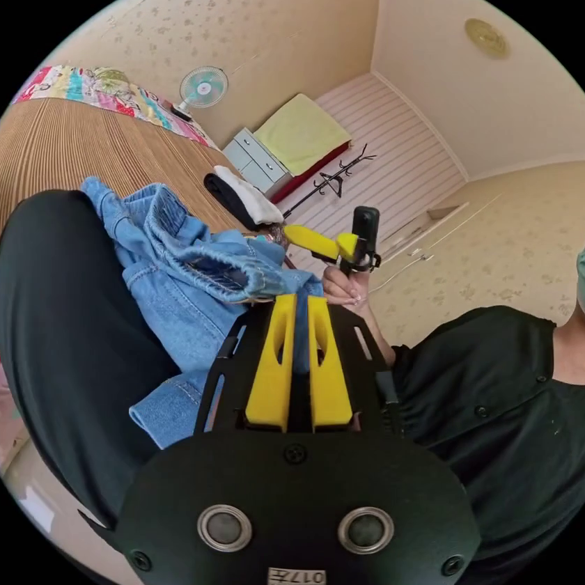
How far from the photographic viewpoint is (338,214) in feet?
10.976

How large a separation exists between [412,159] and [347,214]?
5.623 feet

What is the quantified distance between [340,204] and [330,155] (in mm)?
885

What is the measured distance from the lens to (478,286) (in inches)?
31.33

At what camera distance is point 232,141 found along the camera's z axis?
8.706 feet

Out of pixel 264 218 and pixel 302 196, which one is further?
pixel 302 196

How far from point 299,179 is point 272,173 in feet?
1.750

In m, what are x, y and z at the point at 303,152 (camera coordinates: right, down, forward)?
(0.152, -2.289, 2.737)

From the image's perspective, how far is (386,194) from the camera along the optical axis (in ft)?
9.963

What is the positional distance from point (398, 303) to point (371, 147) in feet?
10.180

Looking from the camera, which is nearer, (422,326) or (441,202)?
(422,326)

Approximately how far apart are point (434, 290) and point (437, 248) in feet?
2.389

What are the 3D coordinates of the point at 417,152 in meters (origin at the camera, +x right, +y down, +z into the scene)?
(2.259, -2.642, 2.639)

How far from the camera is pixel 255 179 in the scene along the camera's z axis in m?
2.815

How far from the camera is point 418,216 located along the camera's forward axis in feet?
9.936

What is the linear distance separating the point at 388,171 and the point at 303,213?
1.776 meters

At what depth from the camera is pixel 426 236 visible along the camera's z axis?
6.584 feet

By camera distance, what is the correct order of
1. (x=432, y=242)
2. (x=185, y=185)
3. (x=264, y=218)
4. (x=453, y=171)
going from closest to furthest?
(x=185, y=185)
(x=264, y=218)
(x=432, y=242)
(x=453, y=171)

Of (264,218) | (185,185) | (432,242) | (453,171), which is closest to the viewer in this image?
(185,185)

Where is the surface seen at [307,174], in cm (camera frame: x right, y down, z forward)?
(23.2, -204.2, 304.6)

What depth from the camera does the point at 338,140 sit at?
2568 mm

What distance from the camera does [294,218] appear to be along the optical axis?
353.4 centimetres

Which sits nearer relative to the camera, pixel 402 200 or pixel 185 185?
pixel 185 185
